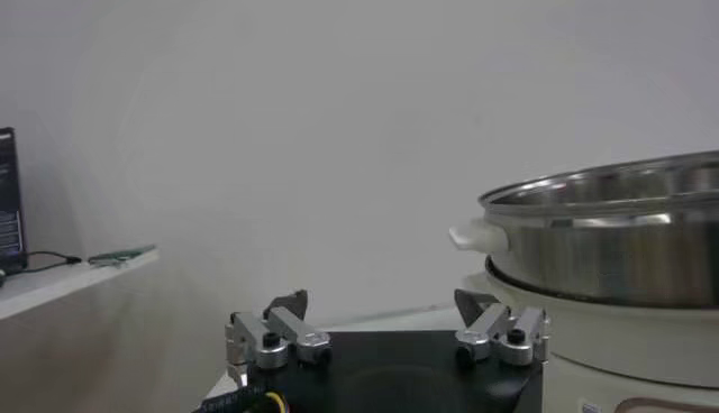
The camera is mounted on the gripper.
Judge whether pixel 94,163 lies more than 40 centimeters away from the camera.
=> Yes.
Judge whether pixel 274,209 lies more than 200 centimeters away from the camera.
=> No.
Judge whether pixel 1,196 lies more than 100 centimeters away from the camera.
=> No.
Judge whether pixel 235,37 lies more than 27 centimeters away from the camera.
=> Yes.
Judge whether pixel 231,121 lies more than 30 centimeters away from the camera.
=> Yes.
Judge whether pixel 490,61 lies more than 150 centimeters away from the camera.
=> No.
